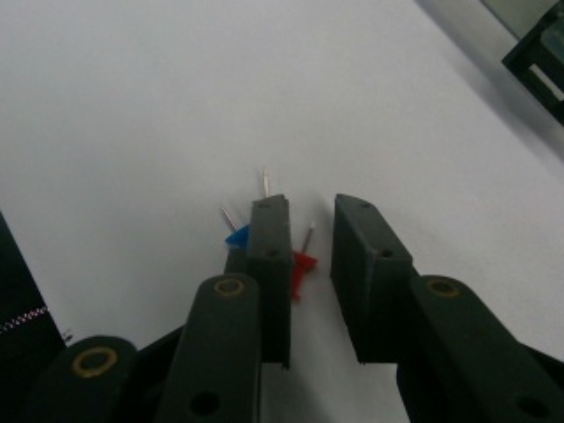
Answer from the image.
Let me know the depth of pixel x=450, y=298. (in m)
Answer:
0.066 m.
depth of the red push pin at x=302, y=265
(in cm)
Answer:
10.5 cm.
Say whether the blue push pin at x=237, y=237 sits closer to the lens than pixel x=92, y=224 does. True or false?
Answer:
True.
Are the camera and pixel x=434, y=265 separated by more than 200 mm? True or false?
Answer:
False.
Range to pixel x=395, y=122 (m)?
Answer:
0.120 m.
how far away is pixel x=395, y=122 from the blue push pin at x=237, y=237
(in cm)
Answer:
6.2 cm.
